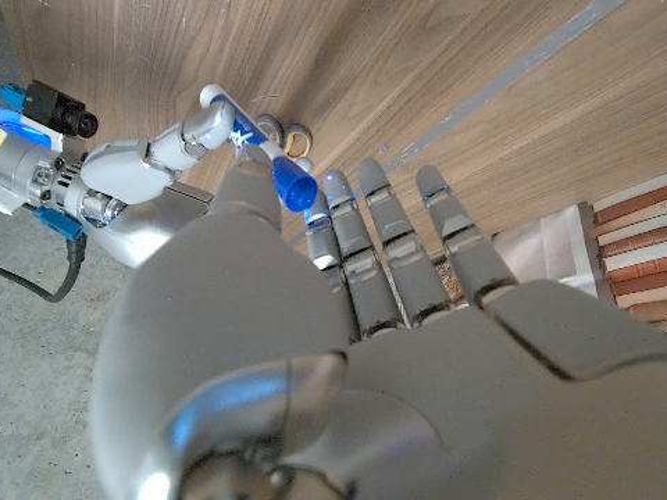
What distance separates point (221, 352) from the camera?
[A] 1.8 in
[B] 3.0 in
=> [A]
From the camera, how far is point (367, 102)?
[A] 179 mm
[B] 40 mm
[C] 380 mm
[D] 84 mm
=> [C]
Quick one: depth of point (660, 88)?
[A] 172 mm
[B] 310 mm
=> [B]
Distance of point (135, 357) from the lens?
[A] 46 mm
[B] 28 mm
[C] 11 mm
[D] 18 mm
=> [A]
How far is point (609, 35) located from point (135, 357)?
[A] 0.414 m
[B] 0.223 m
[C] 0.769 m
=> [A]
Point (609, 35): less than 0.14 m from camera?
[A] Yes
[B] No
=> [B]
